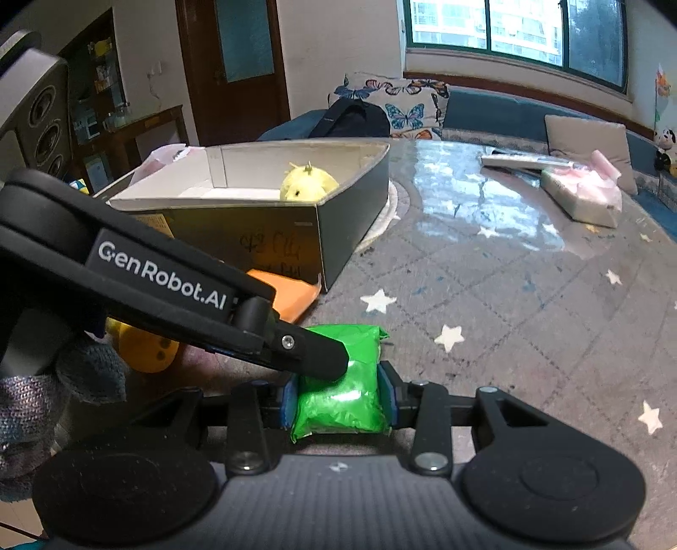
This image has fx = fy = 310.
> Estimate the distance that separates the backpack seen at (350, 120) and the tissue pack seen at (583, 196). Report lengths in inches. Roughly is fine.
About 51 in.
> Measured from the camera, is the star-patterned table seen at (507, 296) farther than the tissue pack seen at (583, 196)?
Nope.
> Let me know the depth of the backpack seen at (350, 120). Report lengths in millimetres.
About 1351 mm.
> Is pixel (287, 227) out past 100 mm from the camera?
Yep.
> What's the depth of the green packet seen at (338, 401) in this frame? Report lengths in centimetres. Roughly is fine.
About 13 cm.
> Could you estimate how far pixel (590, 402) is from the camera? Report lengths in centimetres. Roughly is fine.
About 14 cm.
